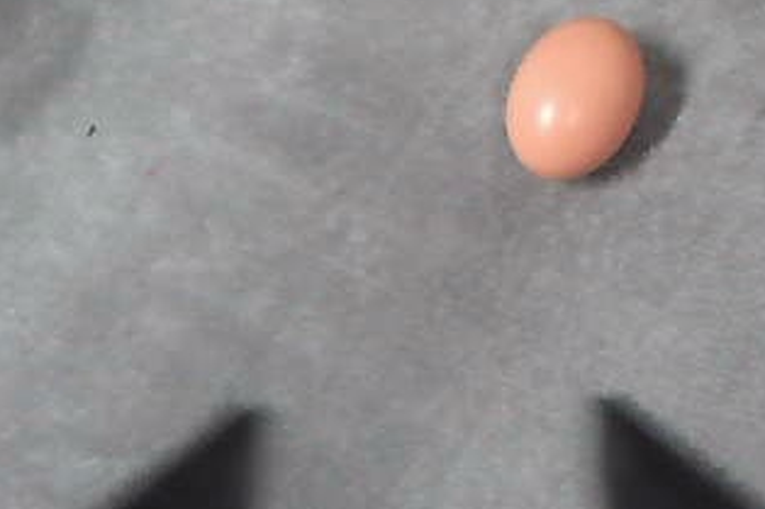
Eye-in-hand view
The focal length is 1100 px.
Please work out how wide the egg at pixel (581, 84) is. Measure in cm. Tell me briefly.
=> About 4.2 cm, judging by the image.
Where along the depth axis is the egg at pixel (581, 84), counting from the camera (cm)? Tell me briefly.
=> The egg at pixel (581, 84) sits about 35.2 cm away.
